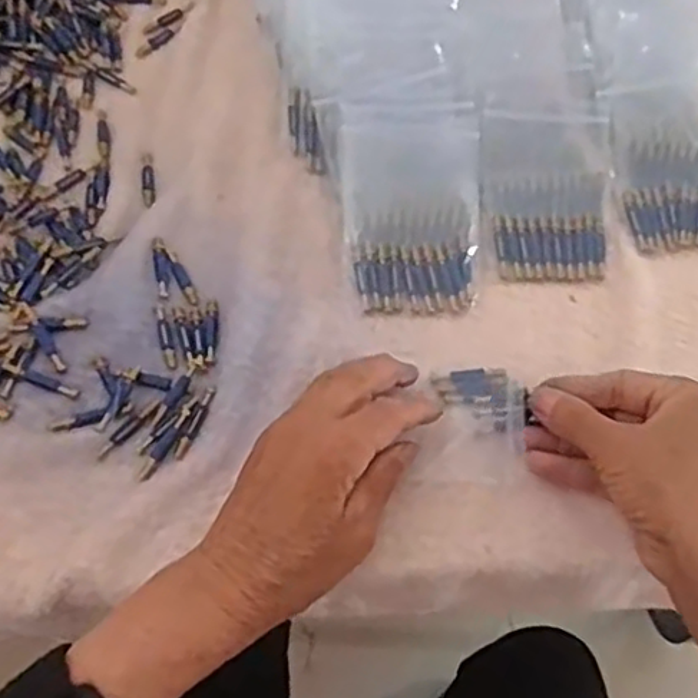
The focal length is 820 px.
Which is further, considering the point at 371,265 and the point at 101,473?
the point at 371,265

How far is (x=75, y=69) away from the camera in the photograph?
1.808ft

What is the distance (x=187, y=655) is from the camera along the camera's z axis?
1.093 ft

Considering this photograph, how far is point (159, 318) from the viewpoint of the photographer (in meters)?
0.455

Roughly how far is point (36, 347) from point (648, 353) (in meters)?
0.330

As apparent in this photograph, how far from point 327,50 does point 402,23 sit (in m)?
0.047

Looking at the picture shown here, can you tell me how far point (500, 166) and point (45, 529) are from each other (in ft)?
1.044

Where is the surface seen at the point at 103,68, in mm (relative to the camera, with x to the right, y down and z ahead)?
(-162, -186, 554)

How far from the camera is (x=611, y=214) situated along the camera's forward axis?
19.06 inches

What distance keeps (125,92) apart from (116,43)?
4.4 centimetres

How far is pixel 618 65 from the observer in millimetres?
491

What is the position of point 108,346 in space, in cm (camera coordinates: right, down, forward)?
(-12.8, -0.1, 44.5)

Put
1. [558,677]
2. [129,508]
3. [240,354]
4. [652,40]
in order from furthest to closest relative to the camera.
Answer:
[558,677] > [652,40] > [240,354] > [129,508]

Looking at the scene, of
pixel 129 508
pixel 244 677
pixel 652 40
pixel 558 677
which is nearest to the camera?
pixel 129 508

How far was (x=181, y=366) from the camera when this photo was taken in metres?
0.439

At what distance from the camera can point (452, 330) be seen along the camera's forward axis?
45.3cm

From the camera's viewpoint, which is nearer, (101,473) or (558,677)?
(101,473)

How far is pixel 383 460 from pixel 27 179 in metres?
0.283

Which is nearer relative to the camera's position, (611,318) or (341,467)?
(341,467)

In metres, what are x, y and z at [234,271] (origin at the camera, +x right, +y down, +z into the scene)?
(-0.064, -0.044, 0.469)

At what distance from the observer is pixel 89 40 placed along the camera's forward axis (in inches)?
22.04

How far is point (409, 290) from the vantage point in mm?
461

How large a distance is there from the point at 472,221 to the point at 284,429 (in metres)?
0.185
